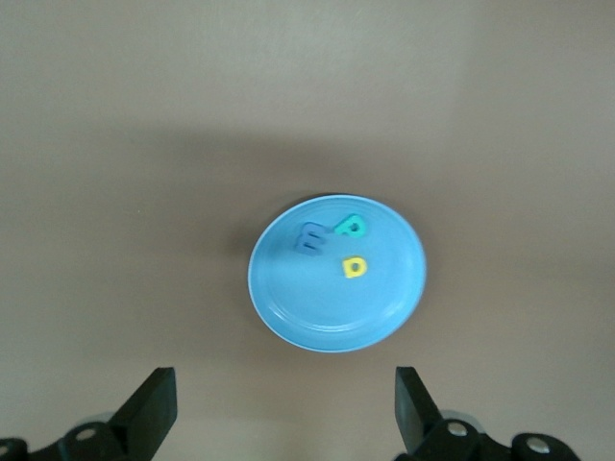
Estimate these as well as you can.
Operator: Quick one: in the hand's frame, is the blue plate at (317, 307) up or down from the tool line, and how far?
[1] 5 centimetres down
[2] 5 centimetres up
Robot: [1] 5 centimetres down
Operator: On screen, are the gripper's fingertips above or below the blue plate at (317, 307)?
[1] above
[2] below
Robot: [2] below
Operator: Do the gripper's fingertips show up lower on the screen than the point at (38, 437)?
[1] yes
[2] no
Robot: [2] no
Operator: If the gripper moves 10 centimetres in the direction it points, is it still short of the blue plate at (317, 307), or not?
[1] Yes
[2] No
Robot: [1] Yes
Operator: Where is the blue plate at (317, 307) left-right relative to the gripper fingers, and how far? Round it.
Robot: 2 centimetres to the right
